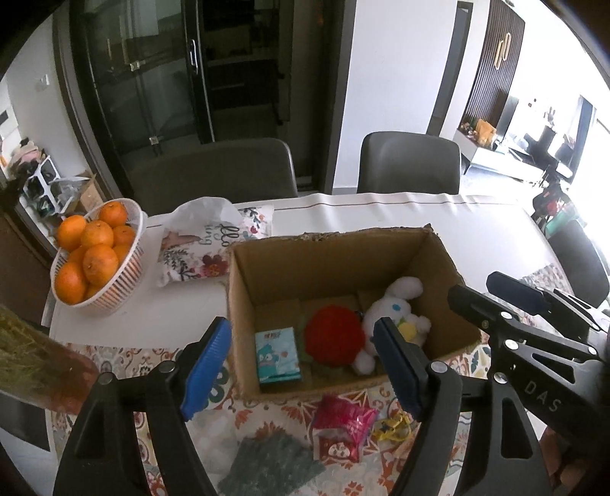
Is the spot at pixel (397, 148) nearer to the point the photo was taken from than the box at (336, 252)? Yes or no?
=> no
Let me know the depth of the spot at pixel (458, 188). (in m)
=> 0.60 m
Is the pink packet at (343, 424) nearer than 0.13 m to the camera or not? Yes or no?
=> no
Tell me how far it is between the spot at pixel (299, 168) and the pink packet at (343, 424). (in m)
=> 1.64 m
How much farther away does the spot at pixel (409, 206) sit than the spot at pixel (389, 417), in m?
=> 0.25 m
